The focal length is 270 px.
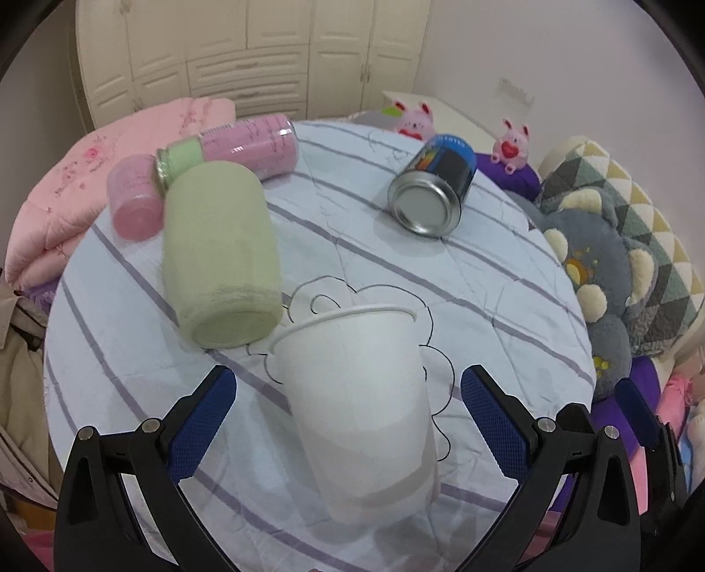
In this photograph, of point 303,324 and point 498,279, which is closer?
point 303,324

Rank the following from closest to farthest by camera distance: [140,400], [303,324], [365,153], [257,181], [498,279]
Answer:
[303,324]
[140,400]
[257,181]
[498,279]
[365,153]

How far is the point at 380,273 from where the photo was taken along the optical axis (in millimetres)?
202

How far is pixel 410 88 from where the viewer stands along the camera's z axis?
1578 millimetres

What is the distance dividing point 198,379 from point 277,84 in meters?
1.884

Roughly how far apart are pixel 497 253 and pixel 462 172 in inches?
3.27

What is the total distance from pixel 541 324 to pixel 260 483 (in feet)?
0.780

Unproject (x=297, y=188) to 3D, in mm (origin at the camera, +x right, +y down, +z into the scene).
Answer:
(-48, -101, 254)

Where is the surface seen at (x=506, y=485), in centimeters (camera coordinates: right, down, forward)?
(10.2, 12.4, 11.6)

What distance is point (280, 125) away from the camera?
0.715 feet

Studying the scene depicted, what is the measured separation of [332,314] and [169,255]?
0.105 m

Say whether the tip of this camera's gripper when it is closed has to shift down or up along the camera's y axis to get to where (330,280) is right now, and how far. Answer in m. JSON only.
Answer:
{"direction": "up", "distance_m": 0.042}

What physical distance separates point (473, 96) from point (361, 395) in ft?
5.407

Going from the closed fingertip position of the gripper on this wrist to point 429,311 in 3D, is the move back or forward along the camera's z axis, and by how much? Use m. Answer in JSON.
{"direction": "forward", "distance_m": 0.057}

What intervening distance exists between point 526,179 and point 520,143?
0.398 feet

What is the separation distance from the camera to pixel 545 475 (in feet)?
0.139

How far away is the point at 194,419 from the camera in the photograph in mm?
73

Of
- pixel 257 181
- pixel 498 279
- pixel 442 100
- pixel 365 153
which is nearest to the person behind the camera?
pixel 257 181

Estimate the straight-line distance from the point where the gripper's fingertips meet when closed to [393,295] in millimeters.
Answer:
77

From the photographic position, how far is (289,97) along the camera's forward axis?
1.458 meters

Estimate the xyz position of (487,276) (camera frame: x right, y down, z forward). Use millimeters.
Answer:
(121, -12, 211)

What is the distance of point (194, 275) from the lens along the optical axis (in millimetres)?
120

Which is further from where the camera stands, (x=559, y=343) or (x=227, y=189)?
(x=559, y=343)

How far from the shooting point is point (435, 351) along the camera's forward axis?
0.170 m

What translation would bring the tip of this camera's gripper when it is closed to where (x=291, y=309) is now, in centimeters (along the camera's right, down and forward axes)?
(-3.6, -2.2, 4.8)

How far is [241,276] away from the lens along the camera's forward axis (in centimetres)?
12.5

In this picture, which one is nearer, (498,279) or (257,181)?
(257,181)
